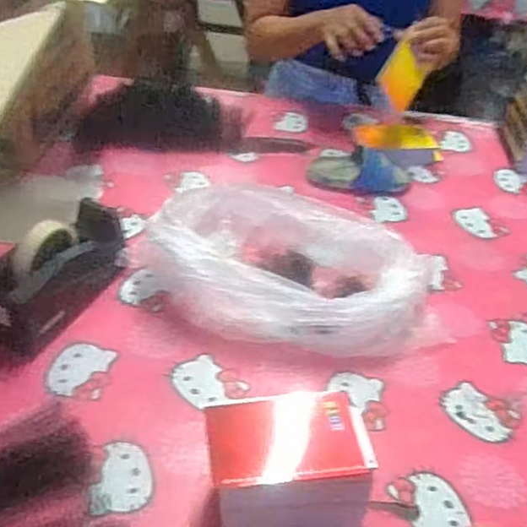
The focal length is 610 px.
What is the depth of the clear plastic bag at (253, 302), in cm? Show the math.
Opposite edges: (146, 229), (425, 315)
True span ≈ 38.2 cm
Span in pixels = √((425 - 146)² + (315 - 229)²) = 292 px
Depth = focal length · true span / span in pixels = 610 · 38.2 / 292 = 79.8 cm
